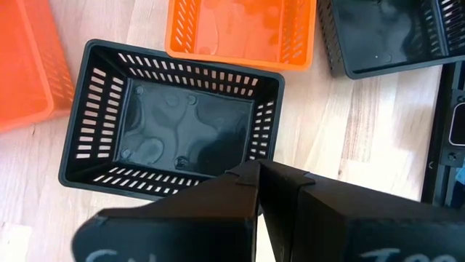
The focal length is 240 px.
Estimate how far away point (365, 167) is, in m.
0.244
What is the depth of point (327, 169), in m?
0.242
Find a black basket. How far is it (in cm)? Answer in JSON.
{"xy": [175, 118], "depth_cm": 23.7}
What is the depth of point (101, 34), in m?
0.238
